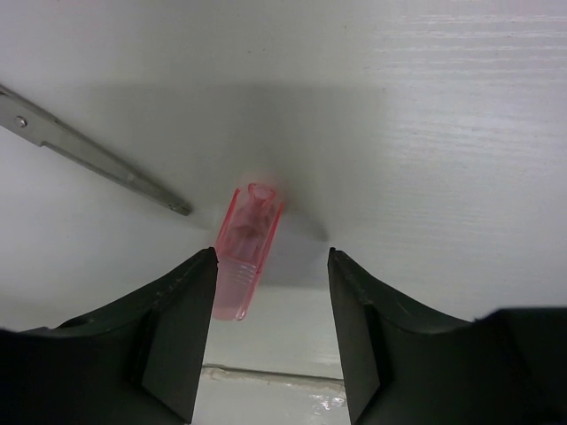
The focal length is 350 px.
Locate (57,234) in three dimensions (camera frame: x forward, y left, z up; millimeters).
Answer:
(173, 116, -11)

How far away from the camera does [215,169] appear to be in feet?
0.463

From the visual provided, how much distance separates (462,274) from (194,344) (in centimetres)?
12.4

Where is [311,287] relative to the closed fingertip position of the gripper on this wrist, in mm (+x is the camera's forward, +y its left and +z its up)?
(29, -19, -20)

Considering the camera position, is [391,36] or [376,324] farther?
[391,36]

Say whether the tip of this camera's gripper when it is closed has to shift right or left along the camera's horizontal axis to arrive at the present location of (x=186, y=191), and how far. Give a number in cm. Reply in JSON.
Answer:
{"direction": "left", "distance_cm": 3.7}

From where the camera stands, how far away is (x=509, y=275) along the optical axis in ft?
0.528

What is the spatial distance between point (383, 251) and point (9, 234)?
187 millimetres

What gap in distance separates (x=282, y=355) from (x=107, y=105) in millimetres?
172

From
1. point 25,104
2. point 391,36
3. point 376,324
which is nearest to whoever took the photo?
point 376,324

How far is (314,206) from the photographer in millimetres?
148

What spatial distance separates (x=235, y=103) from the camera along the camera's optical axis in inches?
4.87

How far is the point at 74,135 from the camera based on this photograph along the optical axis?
13.6 cm

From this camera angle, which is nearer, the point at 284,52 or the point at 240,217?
the point at 284,52

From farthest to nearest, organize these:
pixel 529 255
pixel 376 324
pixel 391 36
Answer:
pixel 529 255
pixel 391 36
pixel 376 324

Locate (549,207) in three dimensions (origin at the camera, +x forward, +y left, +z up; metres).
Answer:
(0.137, -0.105, 0.002)

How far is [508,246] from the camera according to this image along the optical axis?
150 millimetres

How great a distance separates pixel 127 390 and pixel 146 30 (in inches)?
4.13

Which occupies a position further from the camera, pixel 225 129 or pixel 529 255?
pixel 529 255

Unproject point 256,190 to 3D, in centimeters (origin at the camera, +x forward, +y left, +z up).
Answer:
(14.5, 1.3, 0.9)

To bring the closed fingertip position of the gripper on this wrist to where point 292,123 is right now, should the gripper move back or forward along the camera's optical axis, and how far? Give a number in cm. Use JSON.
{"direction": "back", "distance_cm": 2.3}

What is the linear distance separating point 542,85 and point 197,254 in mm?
132

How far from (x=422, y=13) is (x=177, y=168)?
0.338 feet

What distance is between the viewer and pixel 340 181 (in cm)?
13.9

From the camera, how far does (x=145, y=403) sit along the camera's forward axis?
0.075m

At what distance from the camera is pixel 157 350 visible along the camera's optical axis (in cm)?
8.2

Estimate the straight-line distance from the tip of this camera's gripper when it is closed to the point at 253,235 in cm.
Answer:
1.2
